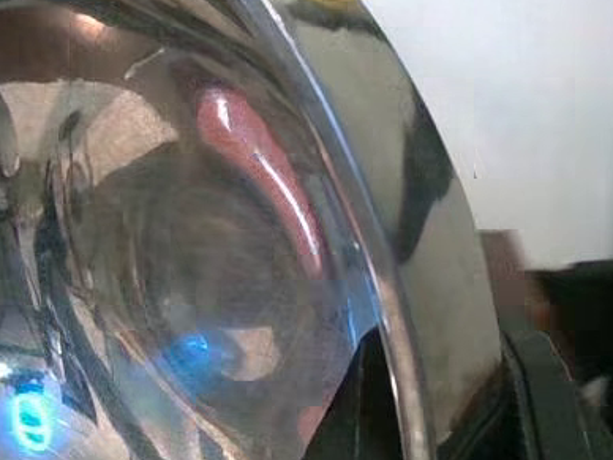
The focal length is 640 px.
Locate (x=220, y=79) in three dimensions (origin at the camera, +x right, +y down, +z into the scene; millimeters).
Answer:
(-14, -25, 110)

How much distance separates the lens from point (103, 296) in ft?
0.49

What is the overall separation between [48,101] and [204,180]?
0.125ft

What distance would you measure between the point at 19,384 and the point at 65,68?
0.257 ft

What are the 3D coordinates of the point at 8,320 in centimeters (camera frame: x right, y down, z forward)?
(-6.9, 2.1, 15.7)

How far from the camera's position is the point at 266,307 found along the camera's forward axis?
0.408 ft

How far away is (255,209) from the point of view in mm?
118

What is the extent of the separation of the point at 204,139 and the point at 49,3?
0.121 feet

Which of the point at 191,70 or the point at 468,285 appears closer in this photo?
the point at 468,285

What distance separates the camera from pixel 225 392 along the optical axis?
0.448 ft

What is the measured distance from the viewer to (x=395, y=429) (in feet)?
0.24

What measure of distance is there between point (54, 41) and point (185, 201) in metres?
0.04

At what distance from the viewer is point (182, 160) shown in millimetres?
125

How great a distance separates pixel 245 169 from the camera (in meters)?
0.12

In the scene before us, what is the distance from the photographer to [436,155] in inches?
2.81

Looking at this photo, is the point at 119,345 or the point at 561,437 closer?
the point at 561,437

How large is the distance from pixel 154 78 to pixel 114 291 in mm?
51

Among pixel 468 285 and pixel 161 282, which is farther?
pixel 161 282

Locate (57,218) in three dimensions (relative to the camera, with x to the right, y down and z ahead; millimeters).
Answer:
(-54, -2, 146)

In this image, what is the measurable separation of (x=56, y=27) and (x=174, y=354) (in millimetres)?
69

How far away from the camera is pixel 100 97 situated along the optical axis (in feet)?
0.42
